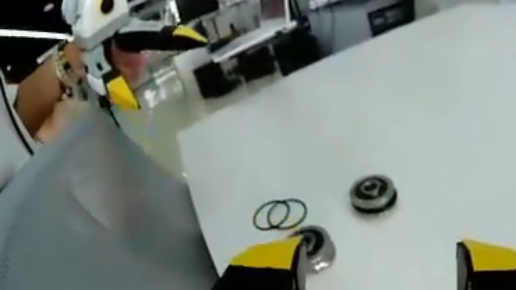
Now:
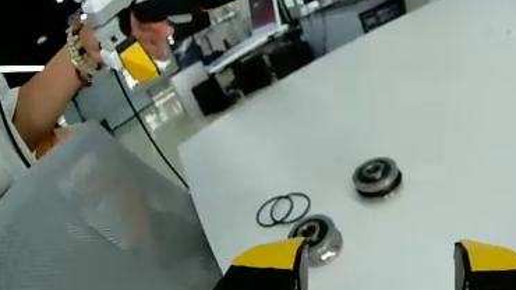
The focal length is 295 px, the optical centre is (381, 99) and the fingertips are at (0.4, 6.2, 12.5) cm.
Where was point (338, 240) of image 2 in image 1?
[332, 252]
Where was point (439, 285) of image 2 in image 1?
out of view
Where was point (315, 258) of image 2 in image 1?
[310, 267]
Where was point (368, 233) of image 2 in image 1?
[364, 247]
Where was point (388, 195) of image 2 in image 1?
[383, 212]
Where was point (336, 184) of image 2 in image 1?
[333, 195]
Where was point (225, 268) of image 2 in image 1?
[222, 267]
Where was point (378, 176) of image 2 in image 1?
[375, 194]
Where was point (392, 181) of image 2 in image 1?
[388, 200]
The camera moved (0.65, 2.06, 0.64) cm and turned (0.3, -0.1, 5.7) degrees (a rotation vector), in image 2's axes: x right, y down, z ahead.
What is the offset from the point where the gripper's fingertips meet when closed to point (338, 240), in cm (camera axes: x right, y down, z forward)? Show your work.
Same point in image 1: (332, 252)
Lens distortion: too large to triangulate
Depth ~ 20.5 cm
Right of the camera ~ -3.3 cm
Down from the camera ~ 10.8 cm
From the fingertips = (right, down, depth) - fingertips = (-3.3, 10.8, 20.5) - (0.4, 6.2, 12.5) = (-3.7, 4.6, 8.0) cm
Would closing now pinch that exact spot? no
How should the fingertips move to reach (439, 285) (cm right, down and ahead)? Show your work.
Same point in image 1: out of view, so can't triangulate
Depth ~ 15.7 cm
Right of the camera ~ 3.7 cm
Down from the camera ~ 11.7 cm
From the fingertips = (right, down, depth) - fingertips = (3.7, 11.7, 15.7) - (0.4, 6.2, 12.5) = (3.3, 5.5, 3.2) cm
Would closing now pinch that exact spot? no
